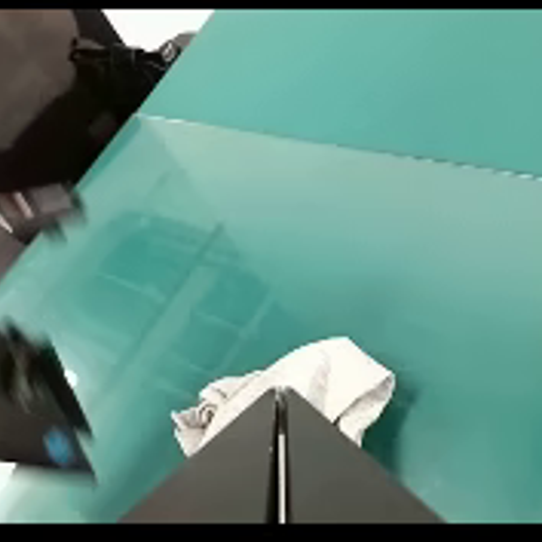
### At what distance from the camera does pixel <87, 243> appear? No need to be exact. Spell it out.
ninety-three centimetres

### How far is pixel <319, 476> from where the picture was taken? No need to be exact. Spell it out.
twelve centimetres

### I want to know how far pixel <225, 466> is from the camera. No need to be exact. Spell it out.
twelve centimetres

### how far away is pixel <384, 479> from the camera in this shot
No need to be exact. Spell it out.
twelve centimetres

